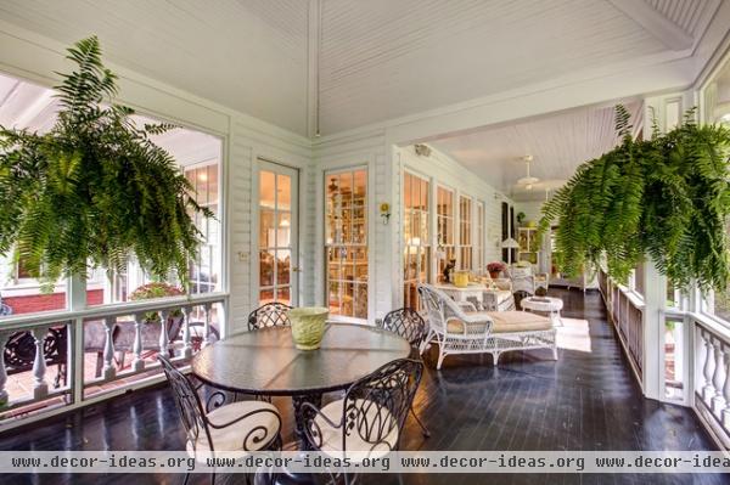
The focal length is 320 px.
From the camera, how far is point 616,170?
5.59 ft

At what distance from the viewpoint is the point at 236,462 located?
4.92 ft

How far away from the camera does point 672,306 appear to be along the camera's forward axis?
8.83 feet

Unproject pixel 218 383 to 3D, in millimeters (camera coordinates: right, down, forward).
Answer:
(-690, 664, 1523)

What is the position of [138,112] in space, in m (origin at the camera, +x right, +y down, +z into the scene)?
(-1.98, -1.14, 2.83)

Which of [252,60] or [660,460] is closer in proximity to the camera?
[660,460]

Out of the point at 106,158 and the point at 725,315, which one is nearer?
the point at 106,158

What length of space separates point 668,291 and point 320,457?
3.07 metres

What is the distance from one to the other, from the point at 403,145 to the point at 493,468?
336 cm

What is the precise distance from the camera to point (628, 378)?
327 centimetres

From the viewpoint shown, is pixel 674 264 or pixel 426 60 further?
pixel 426 60

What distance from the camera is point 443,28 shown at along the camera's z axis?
2906 millimetres

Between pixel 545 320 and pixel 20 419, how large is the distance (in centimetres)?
488

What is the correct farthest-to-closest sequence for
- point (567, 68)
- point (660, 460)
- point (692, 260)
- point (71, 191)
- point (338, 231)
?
1. point (338, 231)
2. point (567, 68)
3. point (660, 460)
4. point (692, 260)
5. point (71, 191)

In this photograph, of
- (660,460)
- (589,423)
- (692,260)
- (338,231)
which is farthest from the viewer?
(338,231)

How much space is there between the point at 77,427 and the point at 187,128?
2658mm

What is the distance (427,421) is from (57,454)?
249 cm

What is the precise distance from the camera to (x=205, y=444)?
4.97 ft

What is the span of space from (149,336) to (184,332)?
12.4 inches

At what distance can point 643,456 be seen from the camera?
81.8 inches

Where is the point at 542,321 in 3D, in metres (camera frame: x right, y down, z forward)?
(2.07, 0.92, 3.78)

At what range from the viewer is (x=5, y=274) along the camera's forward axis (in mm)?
1525

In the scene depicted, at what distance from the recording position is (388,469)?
1968 mm
